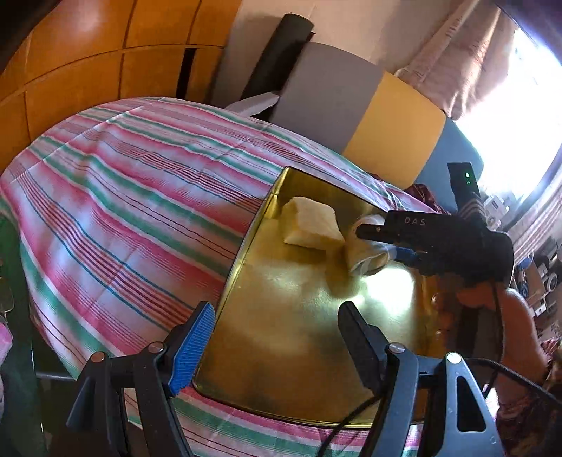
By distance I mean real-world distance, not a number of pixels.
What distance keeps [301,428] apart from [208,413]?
79 millimetres

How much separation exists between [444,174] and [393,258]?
3.145 ft

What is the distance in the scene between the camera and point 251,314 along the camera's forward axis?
191 mm

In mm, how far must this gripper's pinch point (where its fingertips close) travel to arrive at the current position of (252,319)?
69

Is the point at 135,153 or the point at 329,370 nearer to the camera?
the point at 329,370

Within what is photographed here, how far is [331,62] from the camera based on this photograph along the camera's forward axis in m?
0.681

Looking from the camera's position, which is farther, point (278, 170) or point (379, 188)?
point (379, 188)

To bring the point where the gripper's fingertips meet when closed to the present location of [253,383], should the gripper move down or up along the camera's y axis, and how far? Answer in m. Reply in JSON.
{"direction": "down", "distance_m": 0.079}

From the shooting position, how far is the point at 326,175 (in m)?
0.391

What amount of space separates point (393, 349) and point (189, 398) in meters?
0.149

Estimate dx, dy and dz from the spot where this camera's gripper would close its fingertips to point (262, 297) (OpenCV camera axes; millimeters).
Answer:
(-13, 16, 74)

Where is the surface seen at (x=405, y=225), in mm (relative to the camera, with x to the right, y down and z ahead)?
(109, -17, 158)

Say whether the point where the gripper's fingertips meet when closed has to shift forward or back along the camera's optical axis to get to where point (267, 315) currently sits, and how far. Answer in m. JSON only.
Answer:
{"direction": "forward", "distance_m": 0.064}

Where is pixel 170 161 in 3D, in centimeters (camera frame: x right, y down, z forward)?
(-16.4, -12.9, 28.9)

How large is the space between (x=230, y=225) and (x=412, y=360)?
0.749ft

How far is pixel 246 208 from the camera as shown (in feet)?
0.906

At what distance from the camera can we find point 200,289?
7.50 inches

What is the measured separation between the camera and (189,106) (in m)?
0.439

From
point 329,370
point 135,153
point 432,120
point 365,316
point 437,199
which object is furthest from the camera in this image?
point 437,199

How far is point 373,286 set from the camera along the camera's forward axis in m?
0.261

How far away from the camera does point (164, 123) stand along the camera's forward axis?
0.360 meters

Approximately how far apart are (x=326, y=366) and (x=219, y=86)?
1.440m

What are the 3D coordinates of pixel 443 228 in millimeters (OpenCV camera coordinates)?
(130, -13, 131)

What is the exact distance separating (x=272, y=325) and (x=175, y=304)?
0.297ft

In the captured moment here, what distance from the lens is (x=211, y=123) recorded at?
0.408m

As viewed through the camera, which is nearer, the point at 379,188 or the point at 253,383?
the point at 253,383

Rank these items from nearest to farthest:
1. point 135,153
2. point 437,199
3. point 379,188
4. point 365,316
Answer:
point 365,316
point 135,153
point 379,188
point 437,199
